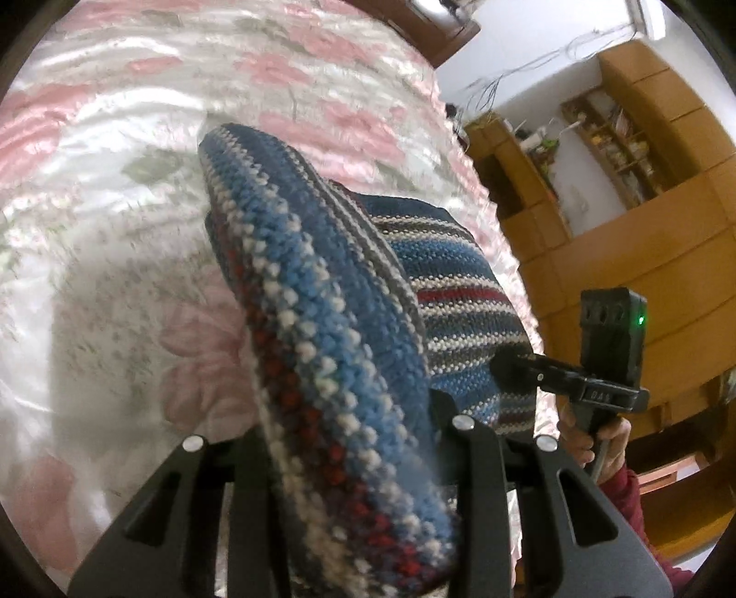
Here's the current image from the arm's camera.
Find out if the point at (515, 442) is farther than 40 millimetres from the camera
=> yes
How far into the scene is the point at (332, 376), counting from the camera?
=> around 61 millimetres
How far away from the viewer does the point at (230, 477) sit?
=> around 64 millimetres
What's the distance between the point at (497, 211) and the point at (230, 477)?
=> around 2037 millimetres
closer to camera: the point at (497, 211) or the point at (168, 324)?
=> the point at (168, 324)
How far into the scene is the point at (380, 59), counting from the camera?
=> around 788 millimetres
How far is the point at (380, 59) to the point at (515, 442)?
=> around 1215 millimetres
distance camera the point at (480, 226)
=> around 716 millimetres
